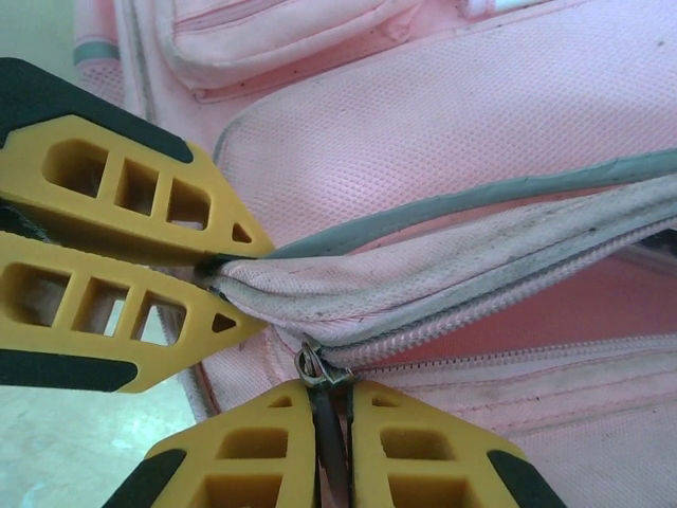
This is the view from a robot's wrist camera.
The picture puts the surface at (363, 285) at a depth of 83 millimeters.
The picture puts the surface at (212, 230) at a depth of 99 millimeters.
As far as I can tell, the surface at (68, 88) is 83 millimeters from the camera.
Comparing how far the surface at (545, 67) and the surface at (130, 82) are from the camera, the farther is the surface at (130, 82).
The distance from the surface at (620, 137) to the surface at (68, 88) is 153 millimeters.
The depth of the surface at (620, 137) is 132 millimeters.
